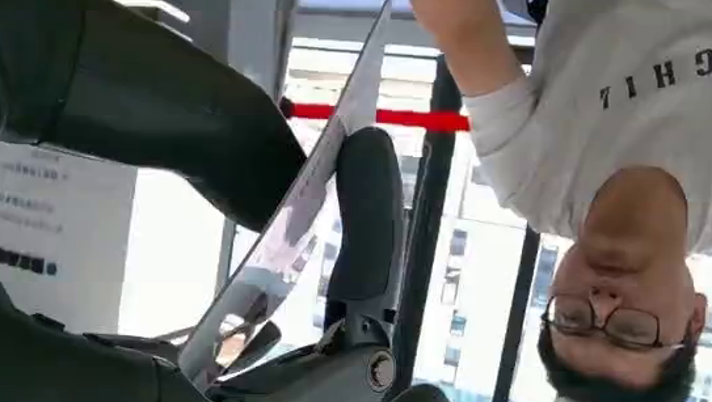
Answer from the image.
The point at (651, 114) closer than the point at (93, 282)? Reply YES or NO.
YES.

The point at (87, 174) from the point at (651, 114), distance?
Around 2.99 meters.

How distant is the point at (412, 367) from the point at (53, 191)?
Around 2.45 meters.

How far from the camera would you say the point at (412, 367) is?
Around 3.70 meters.

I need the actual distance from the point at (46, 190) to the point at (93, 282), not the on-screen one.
Around 0.61 meters.

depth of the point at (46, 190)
Around 3.17 meters.

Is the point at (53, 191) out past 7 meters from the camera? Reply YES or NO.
NO.

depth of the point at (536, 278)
Around 3.49 meters.

